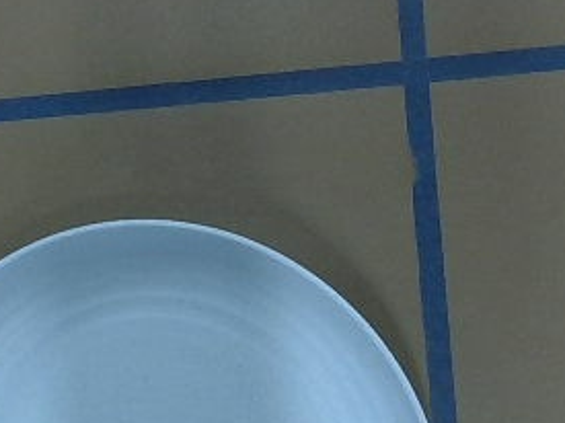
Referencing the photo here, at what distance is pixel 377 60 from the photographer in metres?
0.40

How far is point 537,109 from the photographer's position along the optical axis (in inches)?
15.72

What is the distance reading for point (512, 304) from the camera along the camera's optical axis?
0.40m

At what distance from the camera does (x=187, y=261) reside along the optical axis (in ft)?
1.28

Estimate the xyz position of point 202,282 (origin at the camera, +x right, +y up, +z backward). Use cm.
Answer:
(-3.3, -2.9, -39.3)

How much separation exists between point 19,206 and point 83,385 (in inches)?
3.26

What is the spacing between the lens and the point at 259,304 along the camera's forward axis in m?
0.39

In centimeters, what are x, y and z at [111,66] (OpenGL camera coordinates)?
(-7.4, 6.4, -40.9)

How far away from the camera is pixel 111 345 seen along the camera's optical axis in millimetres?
402

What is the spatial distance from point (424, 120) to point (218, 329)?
122mm

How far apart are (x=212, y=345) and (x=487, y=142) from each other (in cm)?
14.1

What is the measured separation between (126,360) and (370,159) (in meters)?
0.13

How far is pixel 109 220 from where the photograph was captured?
0.41 m

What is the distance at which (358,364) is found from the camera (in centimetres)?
38.3

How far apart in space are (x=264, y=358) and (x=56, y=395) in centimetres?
9.1

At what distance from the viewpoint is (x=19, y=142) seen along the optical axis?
1.347 feet

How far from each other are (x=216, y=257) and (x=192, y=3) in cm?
11.2

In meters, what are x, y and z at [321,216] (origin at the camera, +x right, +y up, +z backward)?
(0.016, -0.002, -0.403)
